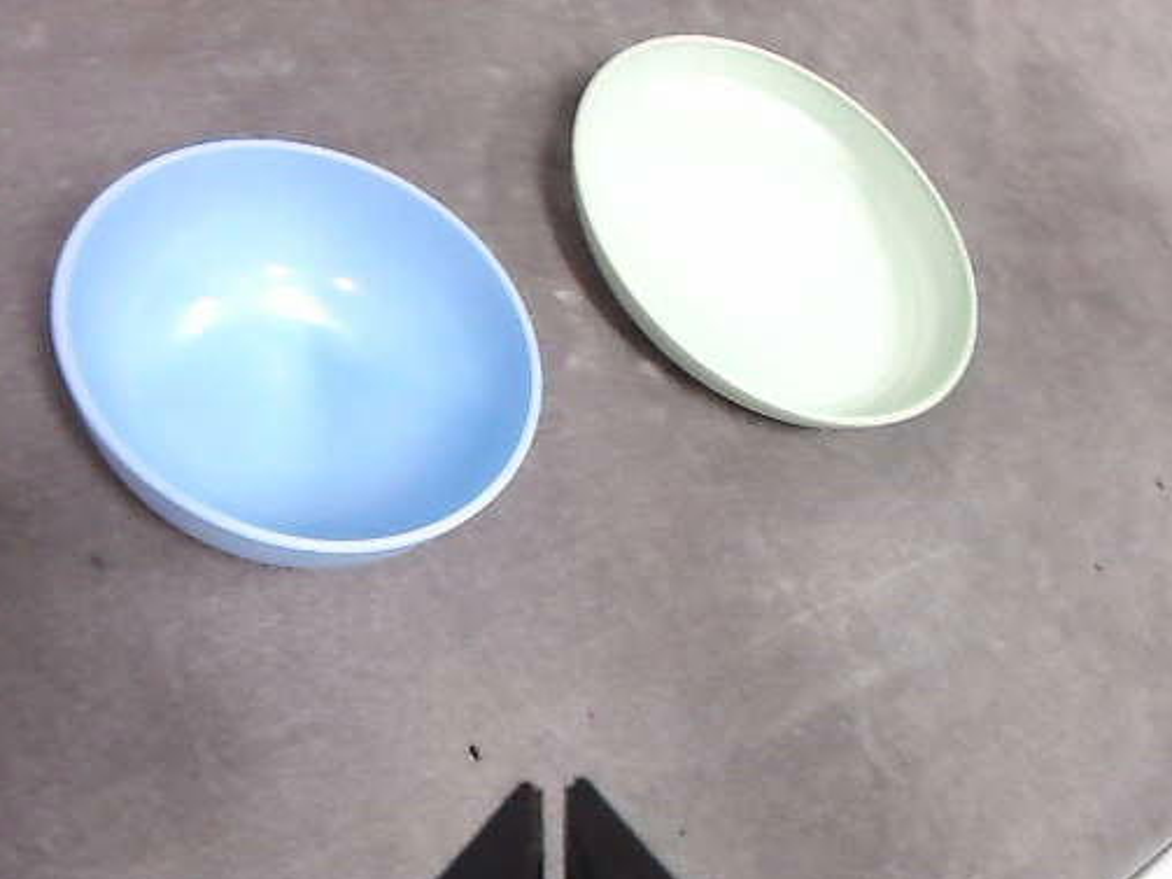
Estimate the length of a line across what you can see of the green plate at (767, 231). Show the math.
True size ≈ 19.8 cm
Edge pixels: (603, 67), (936, 400)
Apparent size = √((936 − 603)² + (400 − 67)²) = 471 px
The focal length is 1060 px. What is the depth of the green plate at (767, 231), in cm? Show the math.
Depth = focal length × true size / apparent size = 1060 × 19.8 / 471 = 44.6 cm
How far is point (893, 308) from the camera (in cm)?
48.9
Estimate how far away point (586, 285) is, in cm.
42.8
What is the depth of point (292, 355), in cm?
34.7
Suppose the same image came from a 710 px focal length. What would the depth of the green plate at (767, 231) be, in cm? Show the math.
Depth = focal length × true size / apparent size = 710 × 19.8 / 471 = 29.8 cm
